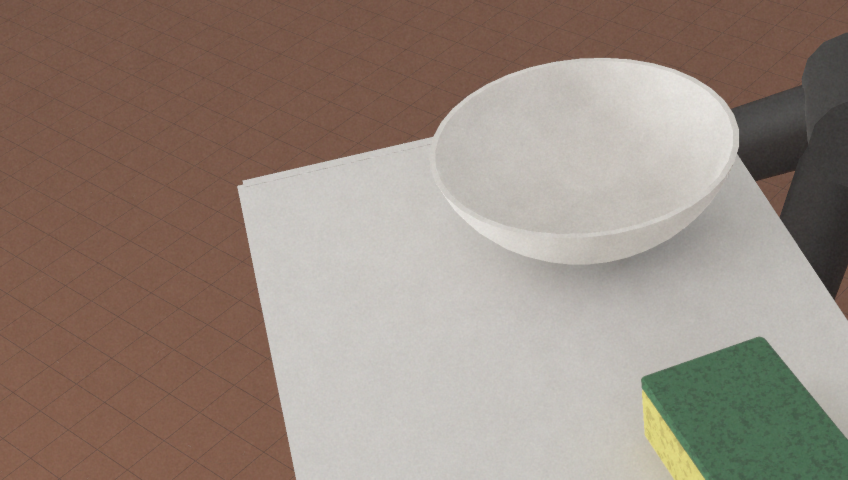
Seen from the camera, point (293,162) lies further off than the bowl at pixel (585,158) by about 114 centimetres.
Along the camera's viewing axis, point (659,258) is 79 centimetres out.
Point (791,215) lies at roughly 130 centimetres from the camera.
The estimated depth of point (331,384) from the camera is 75 centimetres.
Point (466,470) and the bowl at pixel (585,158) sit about 23 centimetres from each other.
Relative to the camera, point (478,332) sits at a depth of 76 centimetres.
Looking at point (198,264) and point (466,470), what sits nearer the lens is point (466,470).
